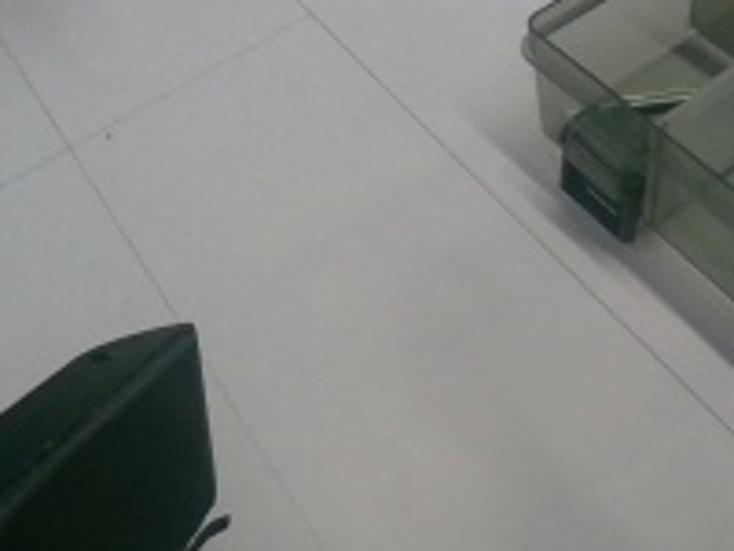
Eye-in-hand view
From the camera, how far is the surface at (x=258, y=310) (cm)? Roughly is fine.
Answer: About 23 centimeters.
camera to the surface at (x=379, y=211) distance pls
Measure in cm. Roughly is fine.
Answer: About 24 centimeters.
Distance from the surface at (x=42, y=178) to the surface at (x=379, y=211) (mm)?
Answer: About 113 millimeters.
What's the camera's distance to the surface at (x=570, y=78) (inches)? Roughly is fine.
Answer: About 8 inches.
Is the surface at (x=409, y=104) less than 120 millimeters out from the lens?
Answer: No.
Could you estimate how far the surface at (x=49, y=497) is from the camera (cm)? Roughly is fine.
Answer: About 7 centimeters.
